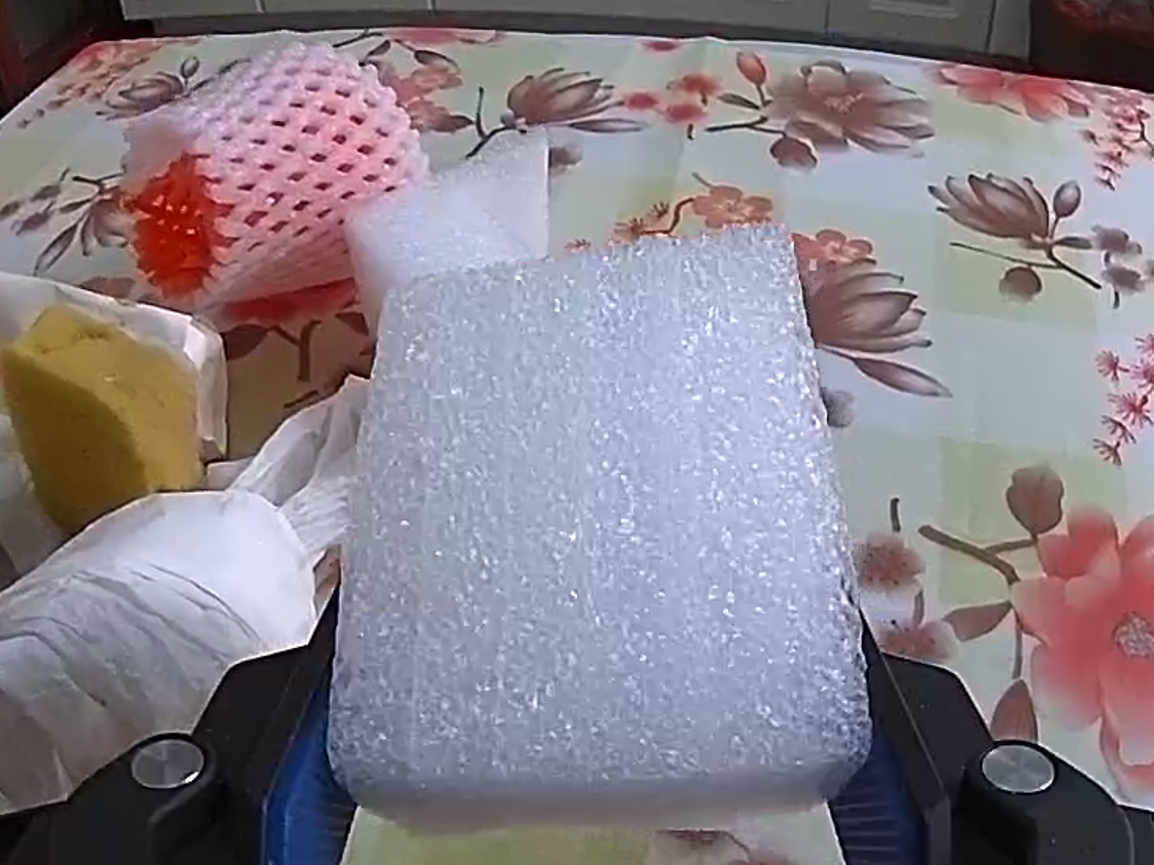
Relative to where the yellow sponge is, is the white foam block located at [596, 607] closer to the lens or farther from it?
A) closer
B) farther
A)
To place the yellow sponge at the white foam block located at [596, 607], which direction across the image would it travel, left or right?
A) left
B) right
B)
In this photo, which way must the yellow sponge travel vertically to reach the white foam block located at [596, 607]: up or down?
A) down
B) up
A)
Suppose the fingers open to 30 millimetres. Is the white foam block located at [596, 607] too wide to slip between them?
A) No
B) Yes
B)
